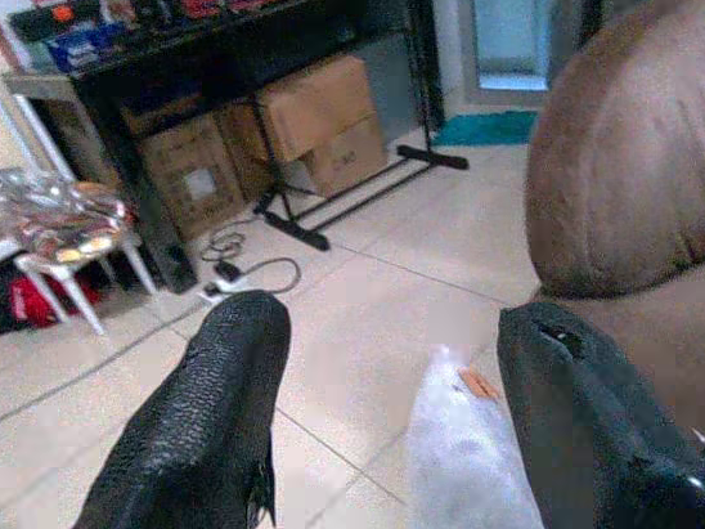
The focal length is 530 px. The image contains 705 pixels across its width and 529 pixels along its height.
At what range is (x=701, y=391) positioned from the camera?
1.675 feet

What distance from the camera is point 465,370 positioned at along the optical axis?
2.097 feet

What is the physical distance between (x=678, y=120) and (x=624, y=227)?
142 millimetres

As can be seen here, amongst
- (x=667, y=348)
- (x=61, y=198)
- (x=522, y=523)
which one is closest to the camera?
(x=522, y=523)

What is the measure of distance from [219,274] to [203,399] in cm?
157.2

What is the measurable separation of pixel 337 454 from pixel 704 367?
27.16 inches

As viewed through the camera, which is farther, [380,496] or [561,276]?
[380,496]

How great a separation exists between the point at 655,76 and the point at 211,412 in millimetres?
720

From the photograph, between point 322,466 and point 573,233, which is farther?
point 322,466

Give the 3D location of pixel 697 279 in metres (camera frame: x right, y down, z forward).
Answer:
(0.449, 0.020, 0.676)

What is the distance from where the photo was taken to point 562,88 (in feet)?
2.19

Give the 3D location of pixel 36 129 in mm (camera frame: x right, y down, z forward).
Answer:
(-953, -407, 1584)

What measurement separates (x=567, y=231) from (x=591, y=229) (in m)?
0.03

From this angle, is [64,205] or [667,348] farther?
[64,205]

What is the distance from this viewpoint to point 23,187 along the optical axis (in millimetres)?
1432

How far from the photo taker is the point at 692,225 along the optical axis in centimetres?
67.7

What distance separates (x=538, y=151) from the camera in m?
0.65

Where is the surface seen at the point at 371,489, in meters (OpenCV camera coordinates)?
(0.035, 0.417, 0.953)

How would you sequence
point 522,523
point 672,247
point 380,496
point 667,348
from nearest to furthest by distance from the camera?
point 522,523 < point 667,348 < point 672,247 < point 380,496

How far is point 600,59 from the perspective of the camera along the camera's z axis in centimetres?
65.9

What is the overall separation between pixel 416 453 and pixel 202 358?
1.962 ft

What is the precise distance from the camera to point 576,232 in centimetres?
63.8

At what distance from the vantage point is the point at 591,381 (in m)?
0.07
